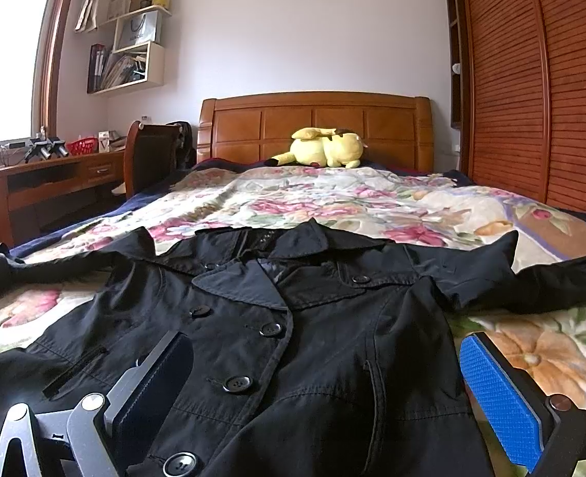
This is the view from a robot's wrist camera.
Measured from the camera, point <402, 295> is 274 mm away.
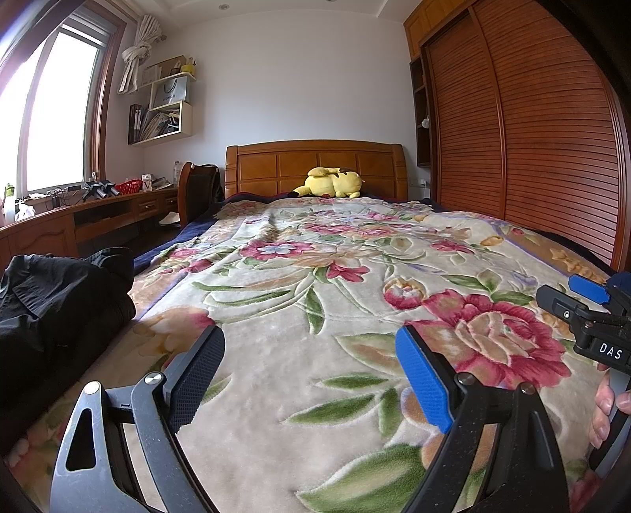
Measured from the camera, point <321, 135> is 1691 mm away.
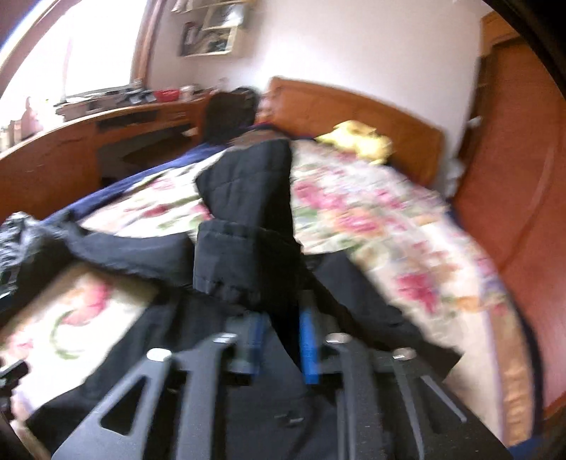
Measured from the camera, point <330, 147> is 1335 mm away.
